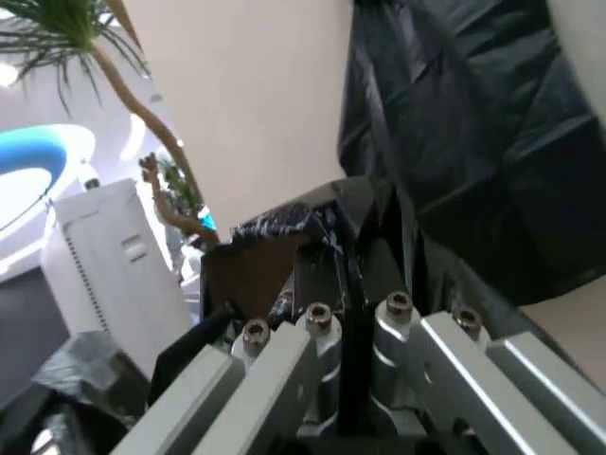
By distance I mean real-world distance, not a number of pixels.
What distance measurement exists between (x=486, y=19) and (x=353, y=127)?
0.191 m

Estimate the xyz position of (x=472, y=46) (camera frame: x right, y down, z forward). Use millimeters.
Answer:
(195, -154, 343)

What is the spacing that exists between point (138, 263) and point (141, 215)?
155 mm

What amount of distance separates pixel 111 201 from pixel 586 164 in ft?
4.523

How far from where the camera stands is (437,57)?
1.202 feet

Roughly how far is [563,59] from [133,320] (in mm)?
1325

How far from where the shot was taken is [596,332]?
0.370 meters

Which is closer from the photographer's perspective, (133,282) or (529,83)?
(529,83)

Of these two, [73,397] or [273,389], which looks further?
[73,397]

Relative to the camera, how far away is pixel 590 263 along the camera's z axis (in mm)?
305

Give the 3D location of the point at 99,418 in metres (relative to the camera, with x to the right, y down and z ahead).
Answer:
(-0.103, 0.073, 0.157)

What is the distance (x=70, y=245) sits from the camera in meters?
1.088

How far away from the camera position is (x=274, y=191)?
63.3 cm

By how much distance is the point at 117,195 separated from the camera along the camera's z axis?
1.233 m

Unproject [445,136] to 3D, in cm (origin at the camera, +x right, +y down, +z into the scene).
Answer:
(17.7, -8.5, 36.9)

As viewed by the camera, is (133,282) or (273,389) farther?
(133,282)

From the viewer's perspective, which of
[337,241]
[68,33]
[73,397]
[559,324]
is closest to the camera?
[337,241]

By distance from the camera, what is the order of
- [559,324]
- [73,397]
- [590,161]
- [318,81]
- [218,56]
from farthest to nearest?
[218,56], [318,81], [559,324], [590,161], [73,397]

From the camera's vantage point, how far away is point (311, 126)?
0.540 metres

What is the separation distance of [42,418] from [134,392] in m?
0.042

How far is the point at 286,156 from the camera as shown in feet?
1.934

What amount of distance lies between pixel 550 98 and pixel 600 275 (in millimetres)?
143

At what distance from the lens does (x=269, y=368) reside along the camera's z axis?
0.069 metres
